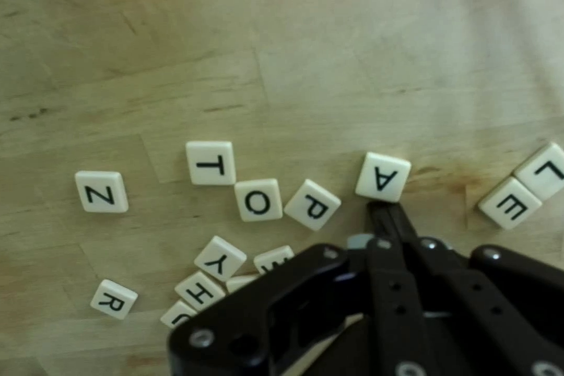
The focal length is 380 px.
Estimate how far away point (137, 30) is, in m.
0.14
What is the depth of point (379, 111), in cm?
15.0
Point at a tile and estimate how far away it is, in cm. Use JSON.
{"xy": [383, 176], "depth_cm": 16.0}
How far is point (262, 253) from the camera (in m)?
0.18
